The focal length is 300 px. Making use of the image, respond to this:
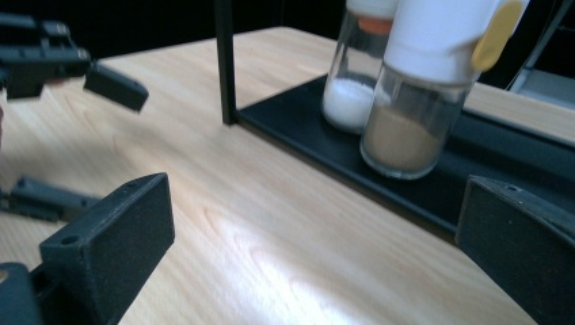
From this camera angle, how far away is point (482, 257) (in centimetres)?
8.2

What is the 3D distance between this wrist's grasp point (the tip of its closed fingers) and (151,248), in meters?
0.059

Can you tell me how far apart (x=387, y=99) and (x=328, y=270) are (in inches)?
4.56

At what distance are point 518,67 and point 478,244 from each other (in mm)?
1976

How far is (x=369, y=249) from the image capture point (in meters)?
0.183

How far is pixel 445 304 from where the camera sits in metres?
0.158

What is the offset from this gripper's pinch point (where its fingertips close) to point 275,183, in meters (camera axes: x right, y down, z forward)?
(-0.017, 0.010, 0.114)

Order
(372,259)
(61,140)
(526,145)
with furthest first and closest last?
(526,145) > (61,140) > (372,259)

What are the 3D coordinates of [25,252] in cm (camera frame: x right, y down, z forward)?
(-14.4, 5.0, 16.1)

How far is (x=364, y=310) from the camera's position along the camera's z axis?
151 millimetres

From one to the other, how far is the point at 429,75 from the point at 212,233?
161 millimetres

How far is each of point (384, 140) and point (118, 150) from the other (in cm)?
21.2

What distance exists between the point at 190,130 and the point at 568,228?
0.873 ft

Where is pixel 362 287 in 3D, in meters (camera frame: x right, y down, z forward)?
(0.042, 0.069, 0.162)

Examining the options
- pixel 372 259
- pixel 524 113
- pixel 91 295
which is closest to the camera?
pixel 91 295

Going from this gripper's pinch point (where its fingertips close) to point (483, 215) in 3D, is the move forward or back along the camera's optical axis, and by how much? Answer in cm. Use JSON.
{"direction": "back", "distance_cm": 3.2}

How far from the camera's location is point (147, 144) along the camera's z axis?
0.254 m

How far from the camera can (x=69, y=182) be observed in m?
0.209

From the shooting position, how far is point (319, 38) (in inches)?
23.21

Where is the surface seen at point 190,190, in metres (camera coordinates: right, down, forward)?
(-0.070, 0.020, 0.213)

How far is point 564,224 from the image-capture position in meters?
0.063

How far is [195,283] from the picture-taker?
15.6 centimetres

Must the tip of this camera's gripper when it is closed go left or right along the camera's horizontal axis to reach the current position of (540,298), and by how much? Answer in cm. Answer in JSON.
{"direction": "right", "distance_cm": 4.8}

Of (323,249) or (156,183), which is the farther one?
(323,249)

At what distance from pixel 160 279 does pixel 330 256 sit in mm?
96

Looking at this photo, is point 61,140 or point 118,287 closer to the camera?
point 118,287

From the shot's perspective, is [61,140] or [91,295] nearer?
[91,295]
